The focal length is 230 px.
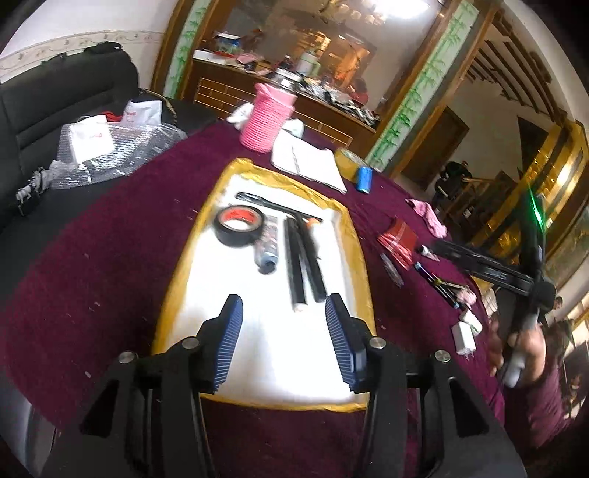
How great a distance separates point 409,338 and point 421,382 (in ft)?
0.850

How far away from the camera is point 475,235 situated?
5.919ft

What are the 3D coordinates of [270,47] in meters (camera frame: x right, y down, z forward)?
(-0.083, -1.196, 1.022)

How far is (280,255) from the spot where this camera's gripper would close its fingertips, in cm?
14.0

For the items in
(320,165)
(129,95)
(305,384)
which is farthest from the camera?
(129,95)

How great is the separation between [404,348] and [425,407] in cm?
25.0

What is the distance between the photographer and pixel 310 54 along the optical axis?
102.1cm

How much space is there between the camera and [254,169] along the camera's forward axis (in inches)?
12.19

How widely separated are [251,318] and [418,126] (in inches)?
59.74

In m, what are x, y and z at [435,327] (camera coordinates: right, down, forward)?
(0.264, 0.150, 0.309)

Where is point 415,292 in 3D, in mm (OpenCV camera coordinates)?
(236, 92, 351)

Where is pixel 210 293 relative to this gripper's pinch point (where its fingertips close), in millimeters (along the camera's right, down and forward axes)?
(-68, 14, 69)

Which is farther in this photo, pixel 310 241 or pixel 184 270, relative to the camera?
pixel 310 241

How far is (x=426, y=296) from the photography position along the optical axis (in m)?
0.359

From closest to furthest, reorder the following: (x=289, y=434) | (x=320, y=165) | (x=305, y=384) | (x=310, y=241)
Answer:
(x=289, y=434) → (x=305, y=384) → (x=310, y=241) → (x=320, y=165)

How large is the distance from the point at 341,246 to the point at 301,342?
0.160m

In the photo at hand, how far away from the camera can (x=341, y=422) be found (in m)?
0.157

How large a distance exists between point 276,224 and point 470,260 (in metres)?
0.235

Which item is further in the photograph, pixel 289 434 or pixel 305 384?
pixel 305 384

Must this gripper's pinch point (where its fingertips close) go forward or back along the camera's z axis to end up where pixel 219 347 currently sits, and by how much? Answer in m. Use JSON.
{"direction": "back", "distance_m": 0.053}

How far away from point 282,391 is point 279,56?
1547 millimetres

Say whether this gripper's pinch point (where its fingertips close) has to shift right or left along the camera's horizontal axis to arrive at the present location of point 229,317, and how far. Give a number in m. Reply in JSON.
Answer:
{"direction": "left", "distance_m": 0.024}

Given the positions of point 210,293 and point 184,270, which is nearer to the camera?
point 184,270

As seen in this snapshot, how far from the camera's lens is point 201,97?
111.2 cm

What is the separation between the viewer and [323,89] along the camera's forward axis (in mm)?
1053

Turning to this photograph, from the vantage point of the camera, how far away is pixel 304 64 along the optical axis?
106.8 centimetres

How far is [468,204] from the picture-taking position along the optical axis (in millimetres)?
2690
